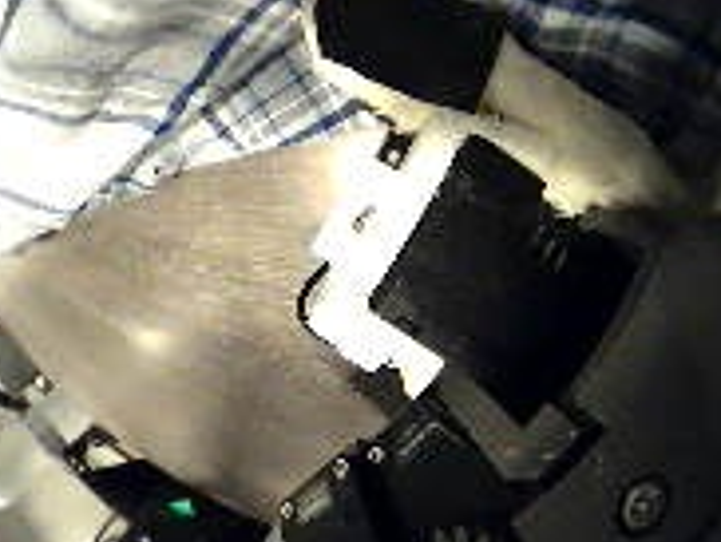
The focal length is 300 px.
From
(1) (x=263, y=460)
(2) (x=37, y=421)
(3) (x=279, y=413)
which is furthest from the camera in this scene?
(2) (x=37, y=421)

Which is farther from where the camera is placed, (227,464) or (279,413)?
(227,464)

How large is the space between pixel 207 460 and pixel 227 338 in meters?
0.143

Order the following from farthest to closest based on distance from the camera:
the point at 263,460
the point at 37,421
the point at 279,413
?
the point at 37,421 → the point at 263,460 → the point at 279,413

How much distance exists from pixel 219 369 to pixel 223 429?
0.052 metres

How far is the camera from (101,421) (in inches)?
9.41

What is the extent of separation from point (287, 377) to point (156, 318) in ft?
0.202

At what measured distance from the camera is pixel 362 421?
106mm

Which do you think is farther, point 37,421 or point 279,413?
point 37,421

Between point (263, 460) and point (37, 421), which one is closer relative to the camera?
point (263, 460)

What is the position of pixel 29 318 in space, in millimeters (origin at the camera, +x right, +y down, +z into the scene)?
(-316, 62, 178)

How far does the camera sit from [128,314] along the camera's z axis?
0.367 feet

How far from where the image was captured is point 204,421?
5.56 inches

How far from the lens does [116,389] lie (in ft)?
0.543

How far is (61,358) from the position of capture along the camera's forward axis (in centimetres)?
18.8

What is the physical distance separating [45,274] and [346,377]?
0.200 meters

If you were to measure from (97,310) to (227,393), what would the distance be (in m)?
0.088

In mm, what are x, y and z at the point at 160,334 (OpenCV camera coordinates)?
(-86, 31, 112)

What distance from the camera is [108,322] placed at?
12.2 cm

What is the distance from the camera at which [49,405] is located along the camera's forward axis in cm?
30.8

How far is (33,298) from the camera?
151 millimetres

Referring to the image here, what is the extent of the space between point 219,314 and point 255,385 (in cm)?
3.5

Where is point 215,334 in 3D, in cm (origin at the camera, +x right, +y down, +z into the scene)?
(-5.2, 2.5, 10.1)
